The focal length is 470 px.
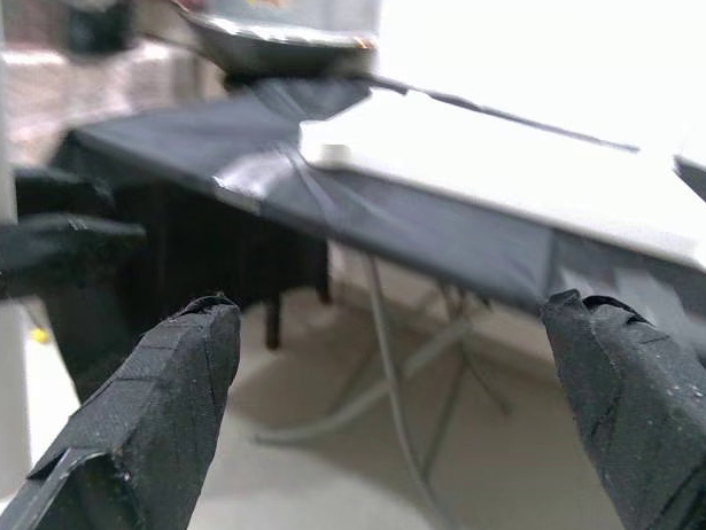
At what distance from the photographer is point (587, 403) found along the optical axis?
3.35 inches

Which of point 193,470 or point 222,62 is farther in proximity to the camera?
point 222,62

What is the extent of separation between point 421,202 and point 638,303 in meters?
0.230

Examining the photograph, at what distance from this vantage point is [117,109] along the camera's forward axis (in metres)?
1.064

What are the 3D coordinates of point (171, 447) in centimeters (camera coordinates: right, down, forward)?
(-2.8, 2.8, 7.0)

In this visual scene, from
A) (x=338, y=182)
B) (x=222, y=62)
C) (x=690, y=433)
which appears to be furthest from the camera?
(x=222, y=62)

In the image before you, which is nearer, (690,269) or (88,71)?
(690,269)

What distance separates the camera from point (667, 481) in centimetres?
6.6

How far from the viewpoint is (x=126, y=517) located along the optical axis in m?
0.063

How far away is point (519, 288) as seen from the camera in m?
0.376

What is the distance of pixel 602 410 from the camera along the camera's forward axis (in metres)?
0.080

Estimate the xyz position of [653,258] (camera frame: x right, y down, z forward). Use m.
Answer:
(0.300, -0.006, 0.461)

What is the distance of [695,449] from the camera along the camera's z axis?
6.1 cm

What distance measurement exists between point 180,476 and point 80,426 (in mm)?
18

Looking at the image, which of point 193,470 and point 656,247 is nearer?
point 193,470

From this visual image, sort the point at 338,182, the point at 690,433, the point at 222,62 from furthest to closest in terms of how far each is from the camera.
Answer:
the point at 222,62 > the point at 338,182 > the point at 690,433

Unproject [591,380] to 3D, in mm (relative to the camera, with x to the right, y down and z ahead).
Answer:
(43, 21, 83)

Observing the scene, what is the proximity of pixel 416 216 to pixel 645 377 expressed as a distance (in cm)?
41.2

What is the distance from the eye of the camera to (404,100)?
84.5cm

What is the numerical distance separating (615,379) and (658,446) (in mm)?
12

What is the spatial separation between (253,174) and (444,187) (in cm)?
22.4

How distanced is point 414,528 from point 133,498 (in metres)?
0.982

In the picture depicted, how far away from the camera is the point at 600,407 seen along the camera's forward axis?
0.080m
